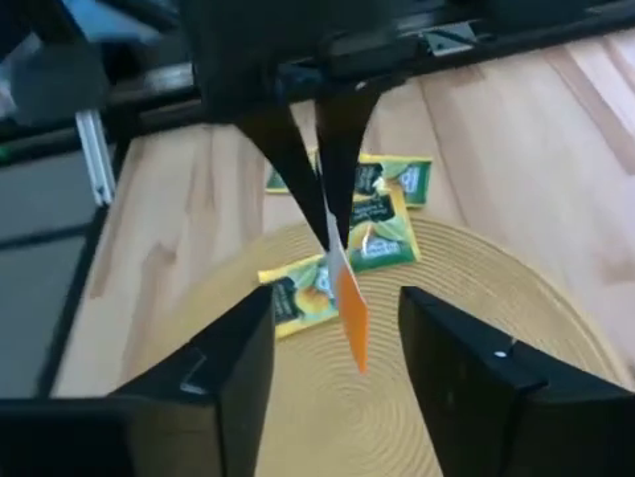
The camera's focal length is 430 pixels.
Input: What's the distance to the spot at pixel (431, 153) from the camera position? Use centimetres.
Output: The camera sees the spot at pixel (431, 153) at a depth of 43.6 centimetres.
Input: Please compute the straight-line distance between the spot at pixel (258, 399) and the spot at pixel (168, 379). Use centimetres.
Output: The direct distance between the spot at pixel (258, 399) and the spot at pixel (168, 379) works out to 2.7 centimetres.
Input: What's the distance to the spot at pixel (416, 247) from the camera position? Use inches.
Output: From the viewpoint of this photo, the spot at pixel (416, 247) is 14.8 inches away.
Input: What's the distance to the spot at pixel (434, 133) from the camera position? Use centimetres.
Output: The range from the camera to the spot at pixel (434, 133) is 45.2 centimetres.
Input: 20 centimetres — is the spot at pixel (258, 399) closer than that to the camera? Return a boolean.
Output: true
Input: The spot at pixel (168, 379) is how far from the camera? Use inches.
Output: From the lens, the spot at pixel (168, 379) is about 2.4 inches away.
